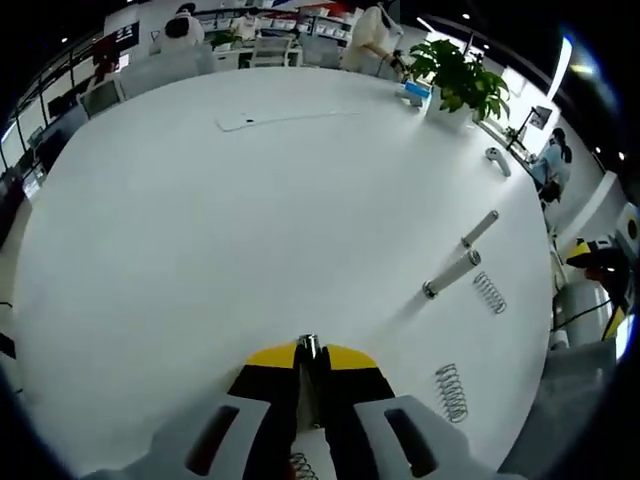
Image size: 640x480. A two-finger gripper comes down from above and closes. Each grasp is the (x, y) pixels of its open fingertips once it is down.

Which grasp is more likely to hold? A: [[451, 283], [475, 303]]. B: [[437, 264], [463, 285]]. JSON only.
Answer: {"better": "B", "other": "finger_hits_object"}

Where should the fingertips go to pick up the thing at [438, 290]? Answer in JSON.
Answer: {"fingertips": [[448, 301], [451, 253]]}

